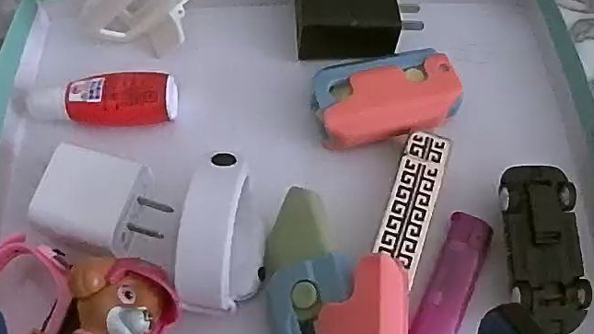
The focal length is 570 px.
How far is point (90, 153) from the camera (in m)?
0.24
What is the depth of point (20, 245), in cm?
23.0
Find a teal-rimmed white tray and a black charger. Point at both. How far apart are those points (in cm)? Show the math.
Teal-rimmed white tray: pixel (592, 135), depth ≈ 23.3 cm
Black charger: pixel (345, 12), depth ≈ 27.0 cm
Difference across the image ≈ 13.1 cm
Depth difference = 27.0 − 23.3 = 3.7 cm
Straight-line distance = √(difference across the image² + depth difference²) = √(13.1² + 3.7²) = 13.6 cm
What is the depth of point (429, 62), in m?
0.26
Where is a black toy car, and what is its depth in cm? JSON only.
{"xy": [545, 246], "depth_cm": 20.6}
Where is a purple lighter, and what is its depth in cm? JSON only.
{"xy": [448, 304], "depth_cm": 21.0}
